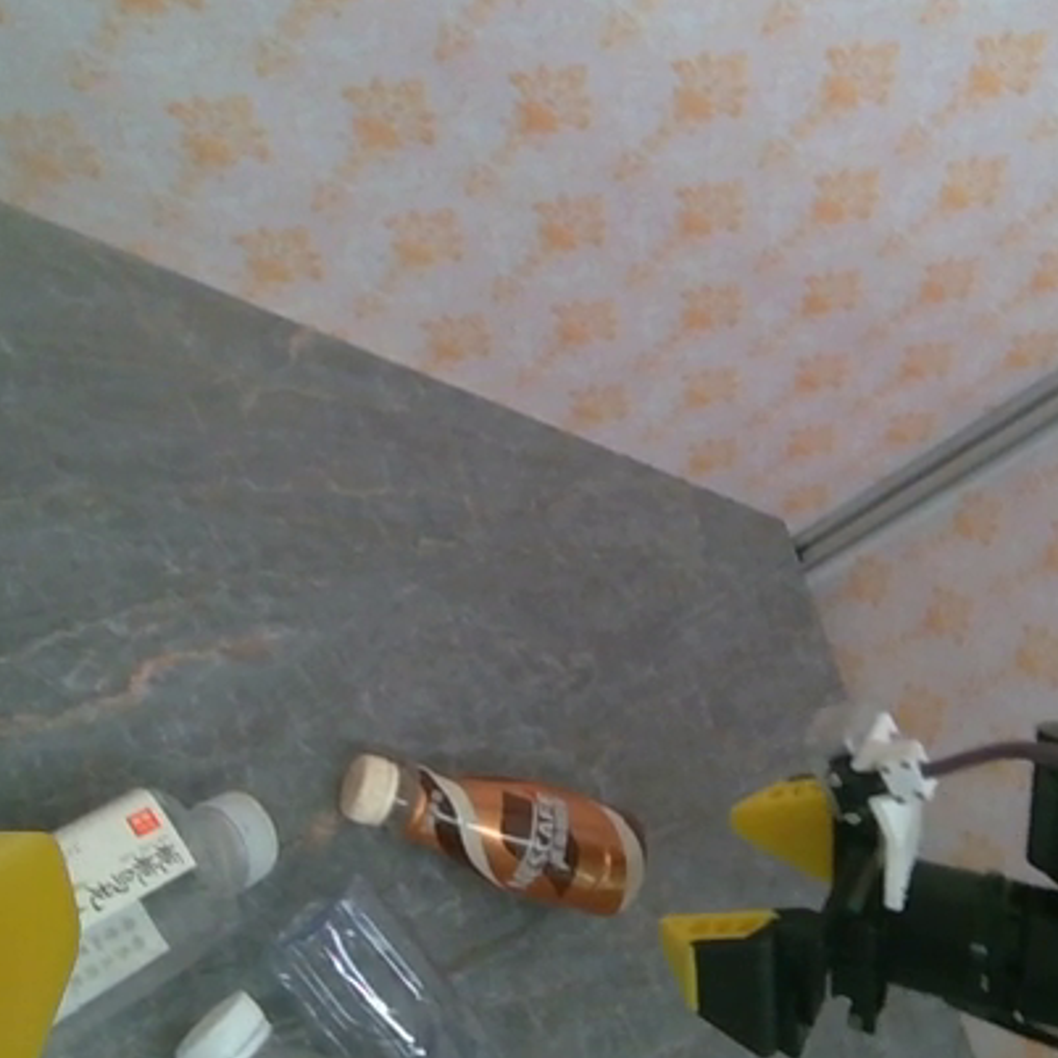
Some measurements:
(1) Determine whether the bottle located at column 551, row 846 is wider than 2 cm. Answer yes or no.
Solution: Yes
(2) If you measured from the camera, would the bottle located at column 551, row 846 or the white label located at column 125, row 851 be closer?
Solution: white label
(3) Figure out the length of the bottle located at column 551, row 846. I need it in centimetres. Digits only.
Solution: 16.6
